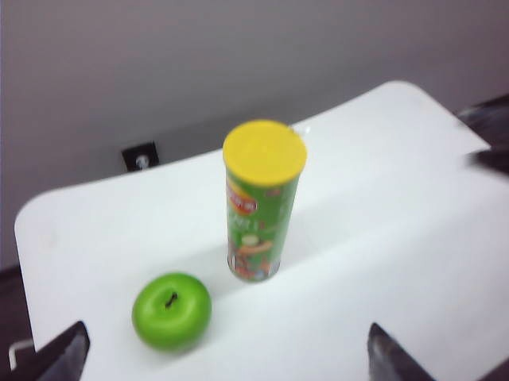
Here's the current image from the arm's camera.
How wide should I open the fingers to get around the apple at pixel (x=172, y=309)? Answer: 3.0 inches
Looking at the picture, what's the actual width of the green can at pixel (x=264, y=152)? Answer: 2.4 inches
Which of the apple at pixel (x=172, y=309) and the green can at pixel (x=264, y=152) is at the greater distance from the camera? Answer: The apple
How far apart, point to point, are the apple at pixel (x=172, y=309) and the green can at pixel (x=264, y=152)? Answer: 7.2 inches
